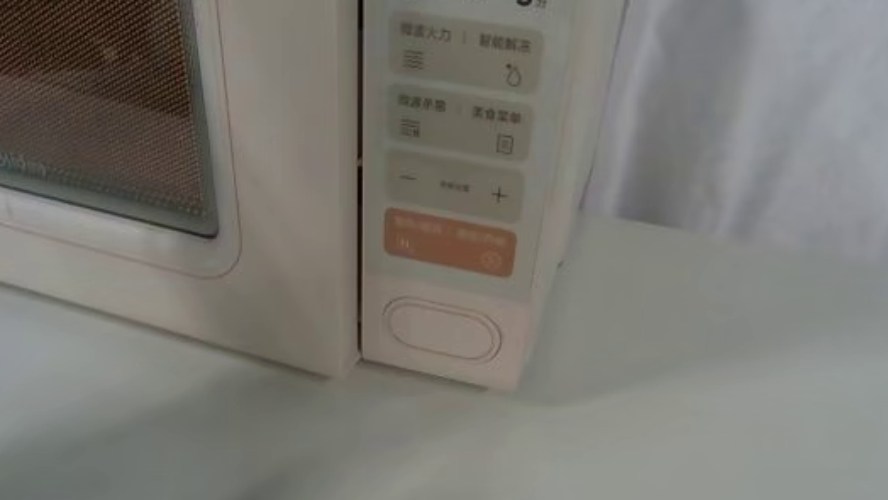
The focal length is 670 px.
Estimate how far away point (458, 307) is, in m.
0.311
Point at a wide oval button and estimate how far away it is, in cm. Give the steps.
Location: (443, 329)
Opposite edges: (383, 315), (500, 343)
Apparent span = √((500 − 383)² + (343 − 315)²) = 120 px
Physical span ≈ 5.8 cm
Distance from the camera = focal length × physical span / apparent span = 670 × 5.8 / 120 = 32.4 cm
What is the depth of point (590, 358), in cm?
38.6
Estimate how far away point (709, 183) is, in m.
0.601
